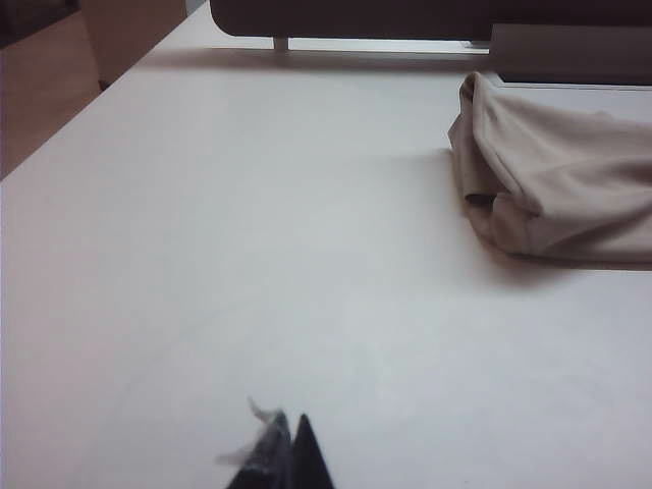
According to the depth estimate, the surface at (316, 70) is 66.5 centimeters from the camera.
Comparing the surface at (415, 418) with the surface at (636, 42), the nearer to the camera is the surface at (415, 418).
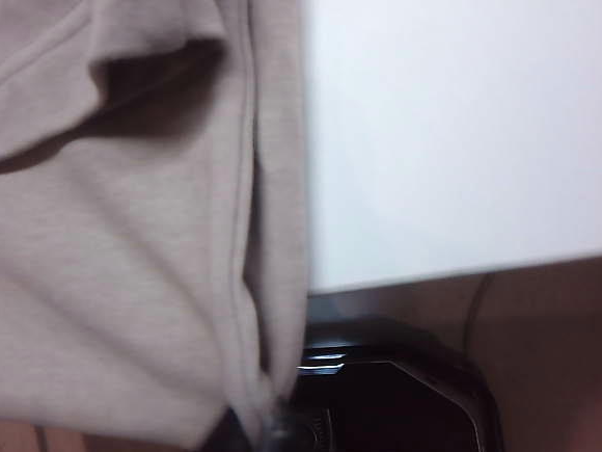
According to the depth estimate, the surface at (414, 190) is 10.1 centimeters from the camera.
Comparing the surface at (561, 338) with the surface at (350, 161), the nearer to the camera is the surface at (350, 161).
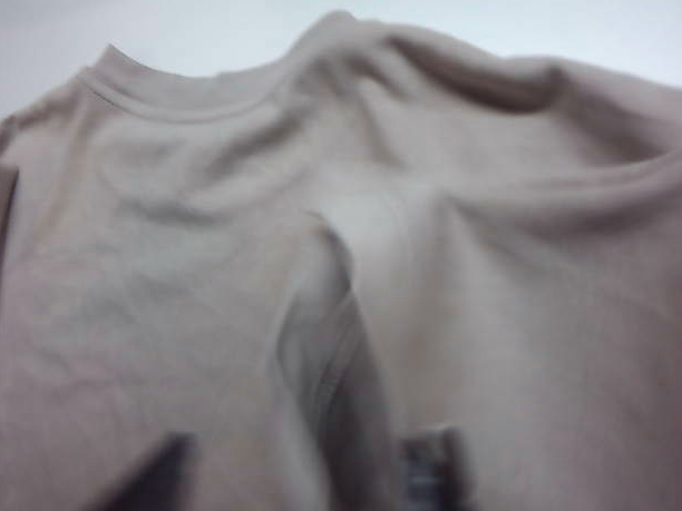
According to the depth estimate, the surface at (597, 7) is 17.5 centimeters from the camera.
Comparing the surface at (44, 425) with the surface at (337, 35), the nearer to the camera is the surface at (337, 35).
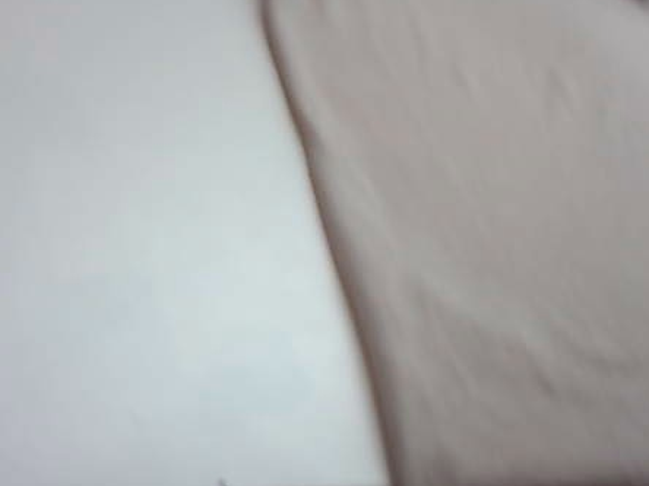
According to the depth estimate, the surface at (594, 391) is 27.3 centimeters from the camera.
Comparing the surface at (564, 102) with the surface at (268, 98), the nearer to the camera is the surface at (268, 98).
